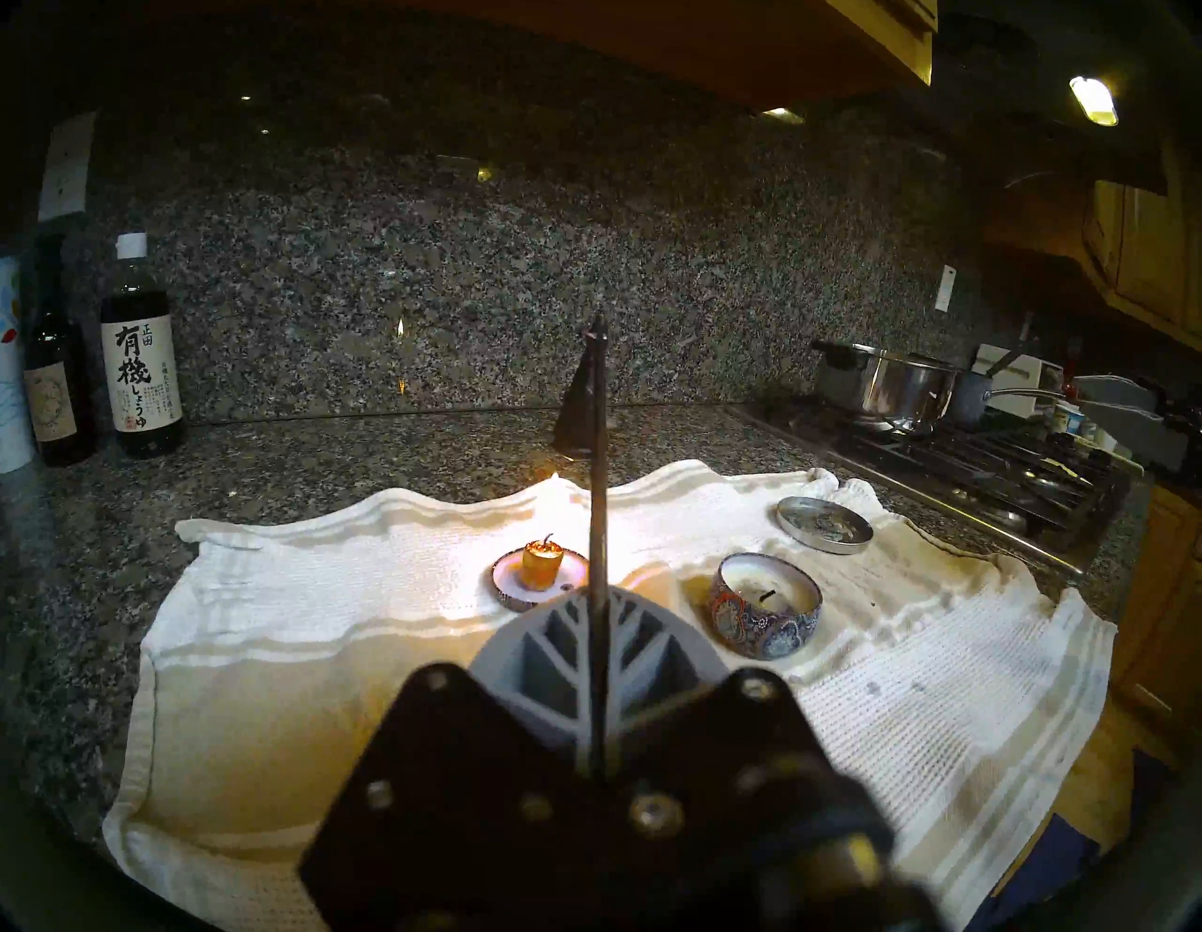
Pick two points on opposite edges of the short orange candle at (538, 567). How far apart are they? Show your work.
Physical size ≈ 3.3 cm
Edge pixels: (532, 589), (549, 534)
Apparent size = √((549 − 532)² + (589 − 534)²) = 58 px
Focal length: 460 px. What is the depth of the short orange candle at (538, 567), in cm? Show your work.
Depth = focal length × physical size / apparent size = 460 × 3.3 / 58 = 26.2 cm
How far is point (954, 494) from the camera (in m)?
0.482
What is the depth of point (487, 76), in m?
0.442
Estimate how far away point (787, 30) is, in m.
0.367
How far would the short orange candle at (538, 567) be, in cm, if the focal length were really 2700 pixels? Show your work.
Depth = focal length × physical size / apparent size = 2700 × 3.3 / 58 = 153.6 cm
